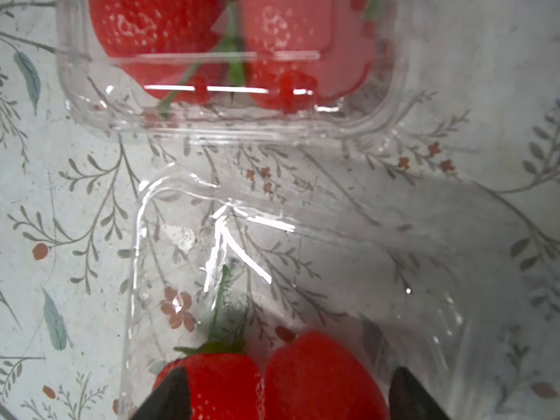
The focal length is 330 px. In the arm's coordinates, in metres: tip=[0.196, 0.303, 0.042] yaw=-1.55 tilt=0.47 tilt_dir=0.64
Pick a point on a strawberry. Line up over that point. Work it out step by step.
Strawberry: at (325, 407)
Going straight down, the gripper lands at: (319, 333)
Gap right in the image ≈ 0.008 m
Gap up in the image ≈ -0.006 m
Image right, in the arm's axes = (cos(yaw), sin(yaw)) = (cos(-1.55), sin(-1.55)) = (0.021, -1.000)
Image up, in the arm's axes = (-sin(yaw), cos(yaw)) = (1.000, 0.021)
Move = gap right × image right + gap up × image up = 0.008 × (0.021, -1.000) + (-0.006) × (1.000, 0.021) = (-0.006, -0.008) m
Target = tip + move = (0.196, 0.303) + (-0.006, -0.008) = (0.190, 0.295) m
Length of the move = √((-0.006)² + (-0.008)²) = 0.010 m
Lined up before moving (within 0.02 m)? 0.010 < 0.02, so yes
